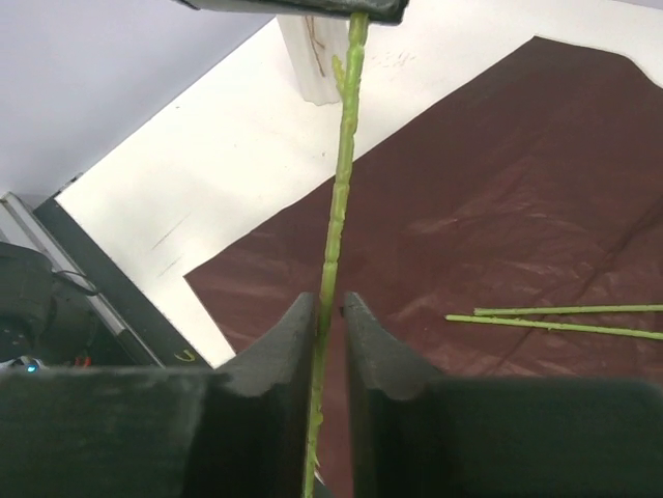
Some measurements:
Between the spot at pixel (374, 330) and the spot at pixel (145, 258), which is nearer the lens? The spot at pixel (374, 330) sits closer.
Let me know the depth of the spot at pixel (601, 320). 36.4 cm.
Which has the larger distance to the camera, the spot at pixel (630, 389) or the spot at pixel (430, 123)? The spot at pixel (430, 123), by depth.
